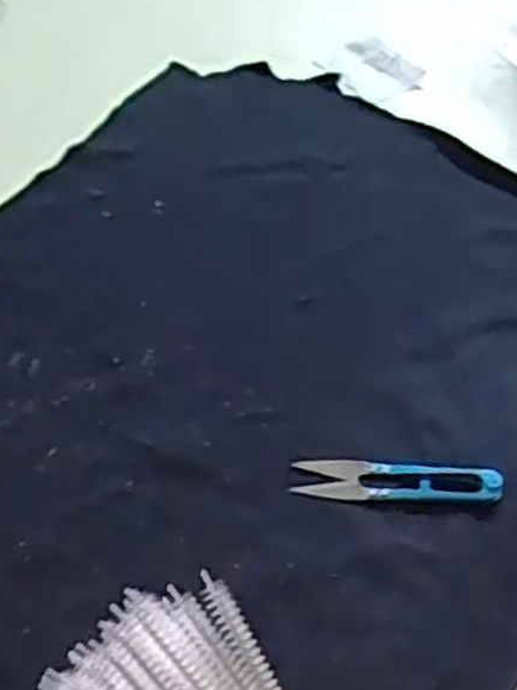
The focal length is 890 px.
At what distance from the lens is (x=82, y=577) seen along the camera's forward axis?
0.482 m

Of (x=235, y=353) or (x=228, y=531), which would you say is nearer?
(x=228, y=531)

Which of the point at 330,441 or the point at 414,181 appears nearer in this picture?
the point at 330,441

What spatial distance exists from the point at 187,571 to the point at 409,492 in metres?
0.134

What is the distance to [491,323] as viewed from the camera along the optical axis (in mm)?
606

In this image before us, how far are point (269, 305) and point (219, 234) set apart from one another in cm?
8.8

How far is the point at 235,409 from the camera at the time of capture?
0.568 meters

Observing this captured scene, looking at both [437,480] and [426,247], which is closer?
[437,480]

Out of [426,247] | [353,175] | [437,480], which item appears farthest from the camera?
[353,175]

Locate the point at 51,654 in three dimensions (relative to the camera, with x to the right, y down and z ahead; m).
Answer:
(-0.104, 0.157, 0.454)

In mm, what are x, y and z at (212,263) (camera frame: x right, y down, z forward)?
(-30, -56, 653)

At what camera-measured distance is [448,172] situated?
29.04 inches

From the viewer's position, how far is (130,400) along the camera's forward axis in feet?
1.884

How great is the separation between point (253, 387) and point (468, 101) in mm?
392

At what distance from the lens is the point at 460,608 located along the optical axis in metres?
0.455

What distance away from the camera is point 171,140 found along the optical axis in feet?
2.524

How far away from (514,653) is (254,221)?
38.0 cm

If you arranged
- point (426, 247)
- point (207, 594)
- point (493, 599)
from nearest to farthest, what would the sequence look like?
point (207, 594) → point (493, 599) → point (426, 247)

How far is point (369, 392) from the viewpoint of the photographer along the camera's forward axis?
56.8 centimetres

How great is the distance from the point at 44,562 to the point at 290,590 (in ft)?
0.436

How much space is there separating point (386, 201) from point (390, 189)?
0.017m

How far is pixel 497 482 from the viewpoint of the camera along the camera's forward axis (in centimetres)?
50.6

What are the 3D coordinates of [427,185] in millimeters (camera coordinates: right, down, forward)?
(136, -126, 728)
